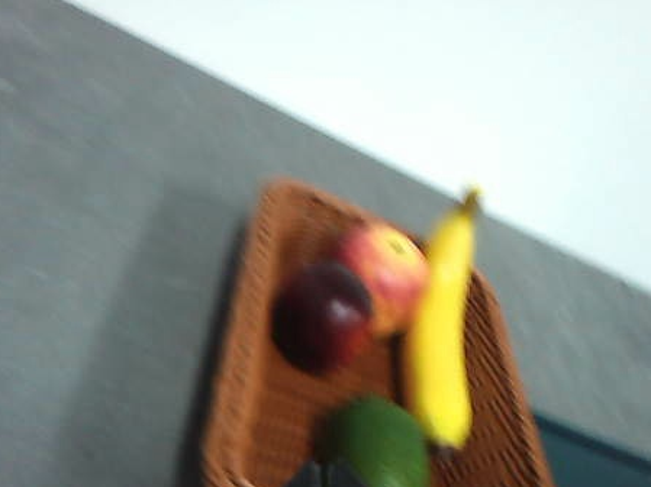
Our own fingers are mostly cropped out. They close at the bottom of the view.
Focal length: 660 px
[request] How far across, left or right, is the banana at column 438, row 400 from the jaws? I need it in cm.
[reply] 6.7 centimeters to the right
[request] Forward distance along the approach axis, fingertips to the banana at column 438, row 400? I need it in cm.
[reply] About 24.9 centimeters
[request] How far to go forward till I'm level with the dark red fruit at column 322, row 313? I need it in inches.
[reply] About 9.9 inches
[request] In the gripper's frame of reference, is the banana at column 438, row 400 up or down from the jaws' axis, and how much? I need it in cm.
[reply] 11.2 centimeters down
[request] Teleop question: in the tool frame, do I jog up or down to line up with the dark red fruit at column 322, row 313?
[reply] Down
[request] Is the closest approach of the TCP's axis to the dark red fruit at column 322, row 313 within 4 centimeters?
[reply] No
